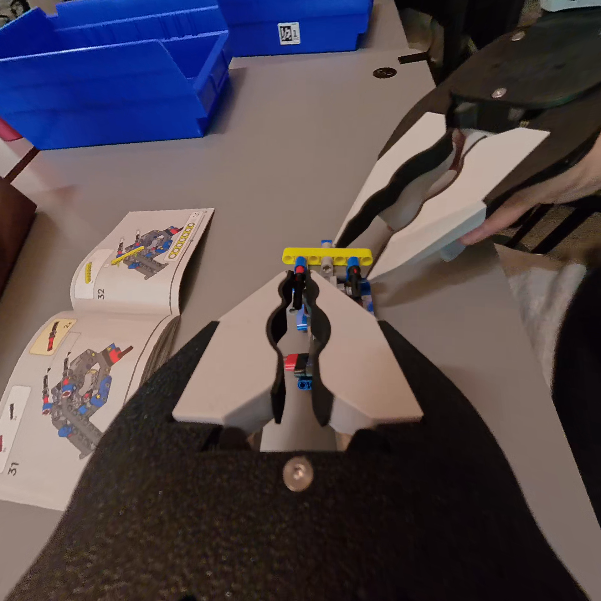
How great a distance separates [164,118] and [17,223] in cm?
21.0

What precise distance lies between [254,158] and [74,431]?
31.8cm

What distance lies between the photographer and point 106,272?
0.228 m

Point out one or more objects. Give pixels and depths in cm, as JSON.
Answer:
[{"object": "open instruction booklet", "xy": [130, 269], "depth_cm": 22.7}, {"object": "yellow beam", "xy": [323, 252], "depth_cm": 15.5}, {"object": "grey table", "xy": [260, 156], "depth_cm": 31.7}]

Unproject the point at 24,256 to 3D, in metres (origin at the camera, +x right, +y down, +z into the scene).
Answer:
(-0.299, -0.047, 0.273)

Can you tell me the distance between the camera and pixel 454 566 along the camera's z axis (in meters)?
0.039

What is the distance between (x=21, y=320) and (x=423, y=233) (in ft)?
1.123

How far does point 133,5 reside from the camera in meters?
0.376

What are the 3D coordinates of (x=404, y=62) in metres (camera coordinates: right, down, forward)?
(0.161, -0.367, 0.389)

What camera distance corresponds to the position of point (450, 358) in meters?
0.177

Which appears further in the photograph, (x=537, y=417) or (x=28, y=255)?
(x=28, y=255)

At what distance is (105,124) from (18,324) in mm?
281

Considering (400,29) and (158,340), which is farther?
(400,29)

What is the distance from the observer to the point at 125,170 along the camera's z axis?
0.334 meters

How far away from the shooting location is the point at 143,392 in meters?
0.070

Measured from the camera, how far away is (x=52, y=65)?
0.278m

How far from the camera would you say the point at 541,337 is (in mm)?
211

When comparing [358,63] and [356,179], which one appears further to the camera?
[358,63]
